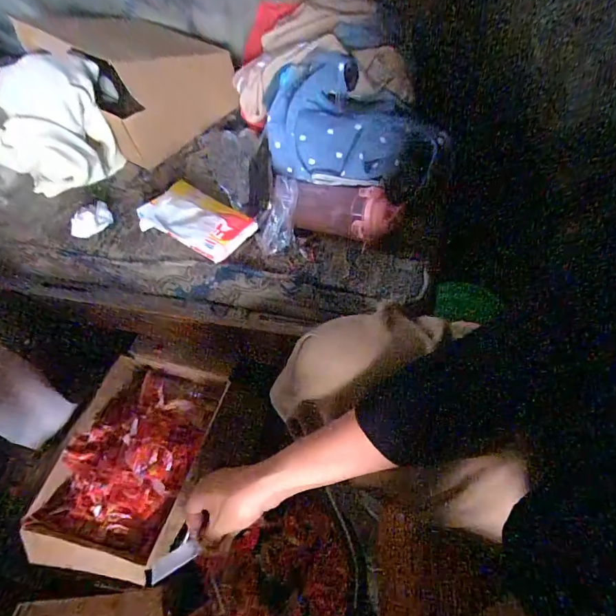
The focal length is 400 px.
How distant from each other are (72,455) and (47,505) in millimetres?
85

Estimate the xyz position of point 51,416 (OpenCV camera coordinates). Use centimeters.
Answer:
(-46.4, 20.1, 76.3)

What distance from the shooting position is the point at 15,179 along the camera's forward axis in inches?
28.39

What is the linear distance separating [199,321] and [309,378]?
1.043ft

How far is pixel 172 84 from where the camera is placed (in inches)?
32.60

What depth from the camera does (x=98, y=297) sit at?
2.280 feet

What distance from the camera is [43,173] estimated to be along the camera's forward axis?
2.374 ft

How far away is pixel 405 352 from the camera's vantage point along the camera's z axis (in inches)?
15.74

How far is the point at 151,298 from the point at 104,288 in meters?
0.08

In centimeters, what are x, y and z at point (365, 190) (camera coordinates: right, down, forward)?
(9.0, -17.4, 60.3)

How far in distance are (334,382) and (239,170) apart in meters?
0.49

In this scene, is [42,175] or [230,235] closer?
[230,235]

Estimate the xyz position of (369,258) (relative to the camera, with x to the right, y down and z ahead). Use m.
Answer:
(0.098, -0.075, 0.612)

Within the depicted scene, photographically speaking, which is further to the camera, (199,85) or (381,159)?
(199,85)

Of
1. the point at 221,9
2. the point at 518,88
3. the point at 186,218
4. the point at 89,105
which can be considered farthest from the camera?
the point at 221,9

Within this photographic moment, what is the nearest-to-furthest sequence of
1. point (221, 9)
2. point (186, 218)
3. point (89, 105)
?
1. point (186, 218)
2. point (89, 105)
3. point (221, 9)

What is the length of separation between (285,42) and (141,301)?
1.631 ft

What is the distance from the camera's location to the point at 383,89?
0.66 metres

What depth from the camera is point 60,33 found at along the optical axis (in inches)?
37.47

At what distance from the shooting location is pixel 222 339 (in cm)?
69.3

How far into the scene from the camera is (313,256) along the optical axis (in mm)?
638

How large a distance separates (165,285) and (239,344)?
0.15 m

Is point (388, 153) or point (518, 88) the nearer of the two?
point (518, 88)
